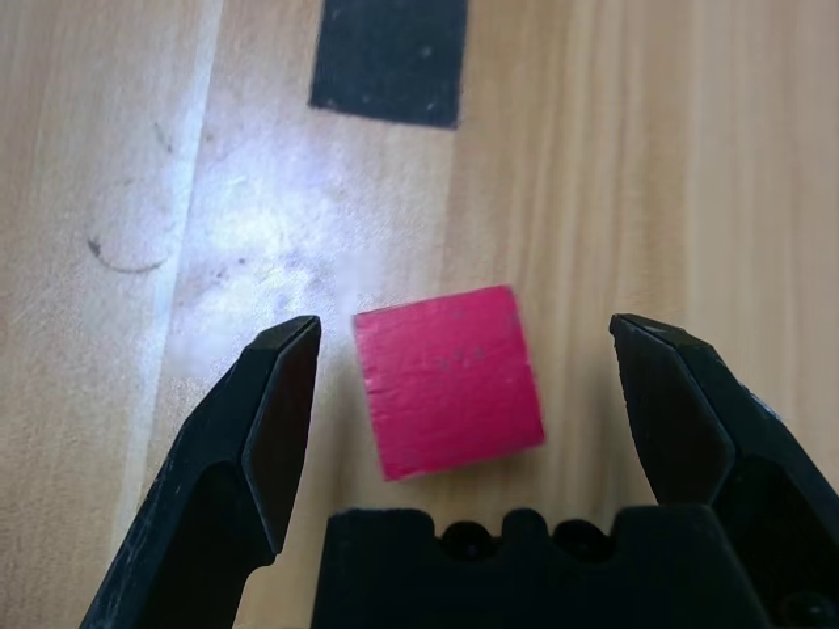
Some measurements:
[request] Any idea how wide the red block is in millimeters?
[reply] Roughly 38 mm
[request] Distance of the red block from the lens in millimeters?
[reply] Roughly 116 mm
